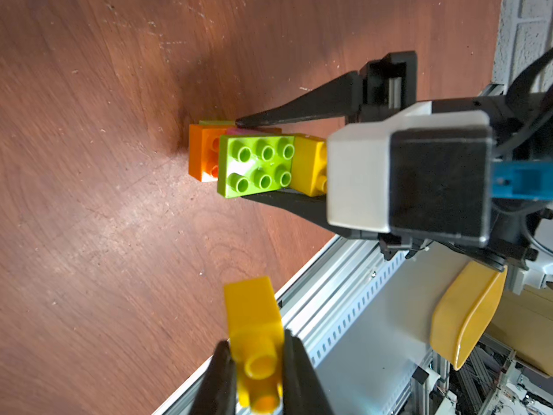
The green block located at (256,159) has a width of 32mm.
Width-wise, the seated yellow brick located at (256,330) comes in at 15mm.
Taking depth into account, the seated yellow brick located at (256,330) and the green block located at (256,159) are 104mm apart.
